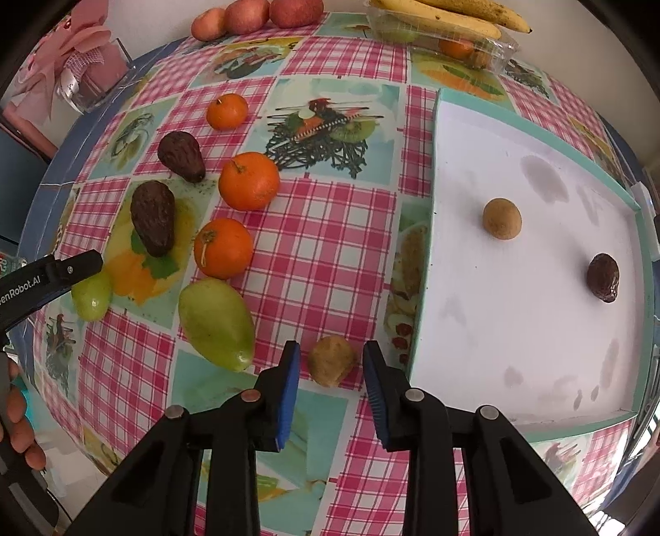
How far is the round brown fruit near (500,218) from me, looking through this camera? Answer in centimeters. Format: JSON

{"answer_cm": 12.3}

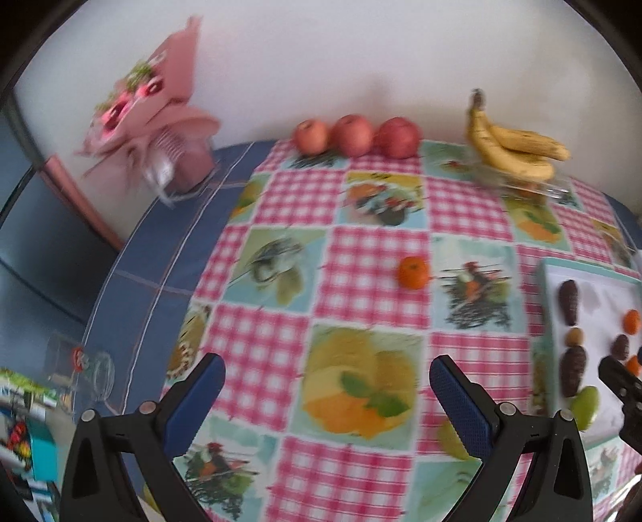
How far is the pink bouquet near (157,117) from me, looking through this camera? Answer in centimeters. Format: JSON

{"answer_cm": 23.8}

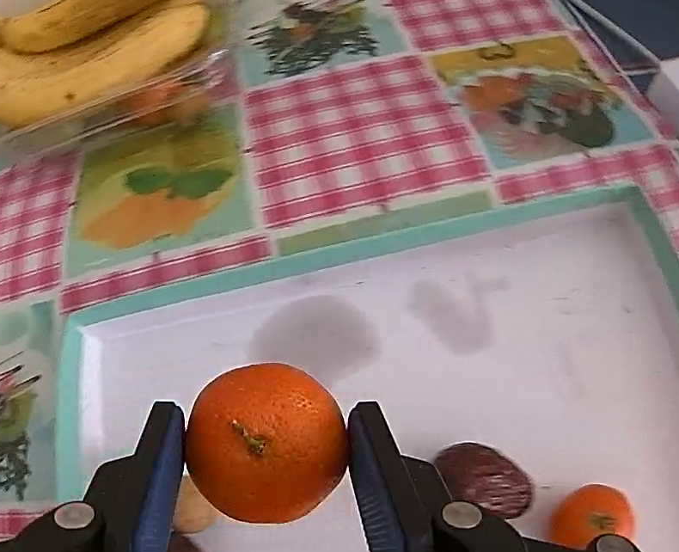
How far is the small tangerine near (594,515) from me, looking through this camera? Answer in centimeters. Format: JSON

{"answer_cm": 17.1}

